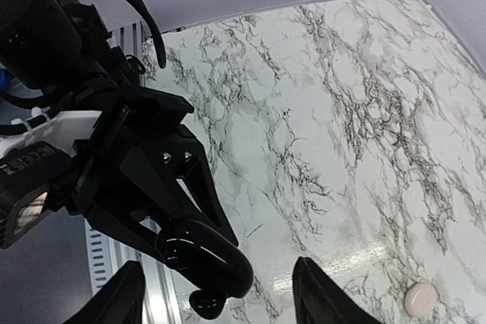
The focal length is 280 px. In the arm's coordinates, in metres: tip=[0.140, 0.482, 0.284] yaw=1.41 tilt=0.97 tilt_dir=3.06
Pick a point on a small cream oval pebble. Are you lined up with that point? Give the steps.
Small cream oval pebble: at (421, 299)
Where the gripper would land if it went straight down: (227, 275)
Offset right in the image ~ 0.237 m
Offset up in the image ~ -0.069 m
Image right, in the arm's axes = (cos(yaw), sin(yaw)) = (cos(1.41), sin(1.41)) = (0.160, 0.987)
Image up, in the arm's axes = (-sin(yaw), cos(yaw)) = (-0.987, 0.160)
Move = offset right * image right + offset up * image up = 0.237 * (0.160, 0.987) + (-0.069) * (-0.987, 0.160) = (0.106, 0.223) m
Goal = tip + move = (0.140, 0.482) + (0.106, 0.223) = (0.246, 0.705) m
Length of the move = sqrt(0.106**2 + 0.223**2) = 0.247 m
Lined up (within 0.02 m)? 0.247 >= 0.02, so no
